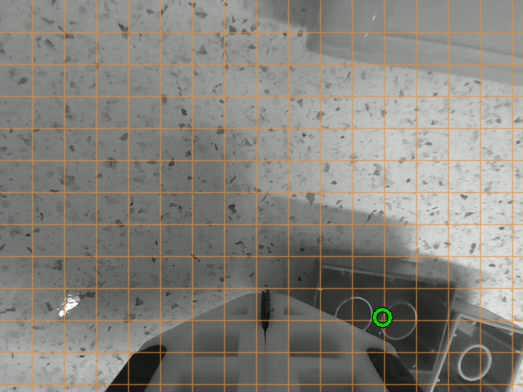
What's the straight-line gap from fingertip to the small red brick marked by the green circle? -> About 0.037 m straight-line.
